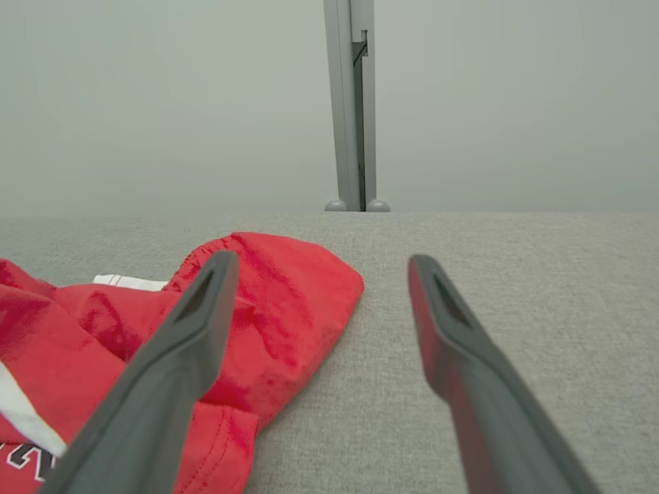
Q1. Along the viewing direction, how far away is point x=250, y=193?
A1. ~29.8 in

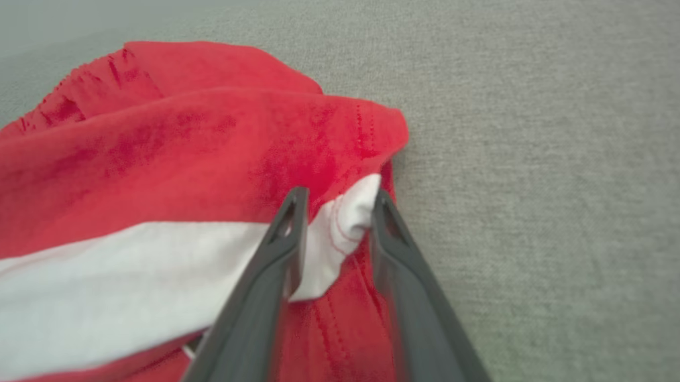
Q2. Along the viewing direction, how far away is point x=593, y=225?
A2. ~4.0 in

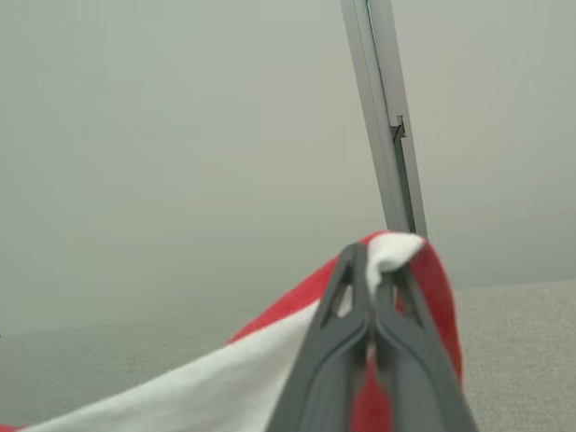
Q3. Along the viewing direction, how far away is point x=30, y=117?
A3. ~35.5 in

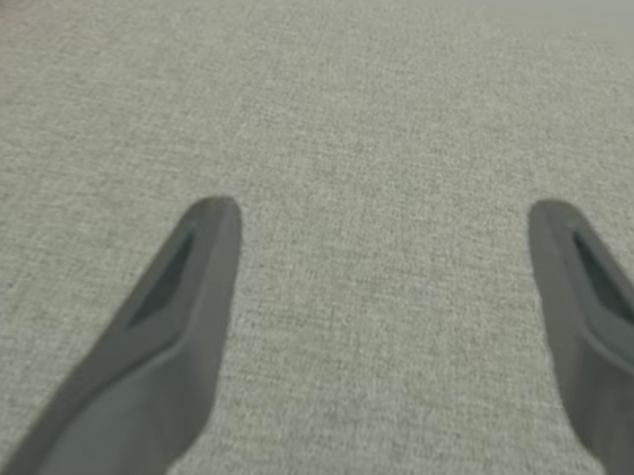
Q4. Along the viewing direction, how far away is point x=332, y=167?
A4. ~10.4 in

